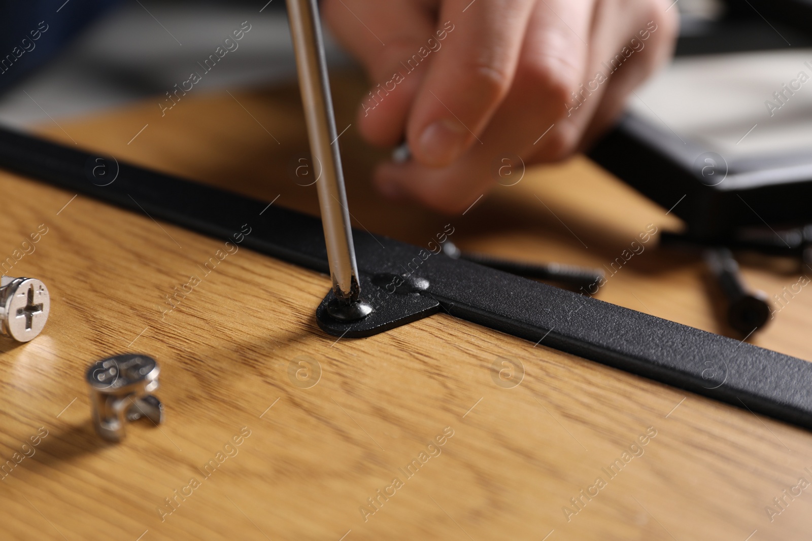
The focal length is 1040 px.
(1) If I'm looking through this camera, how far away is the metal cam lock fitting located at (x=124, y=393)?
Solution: 7.2 inches
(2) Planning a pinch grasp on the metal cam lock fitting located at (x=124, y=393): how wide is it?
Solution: 0.6 inches
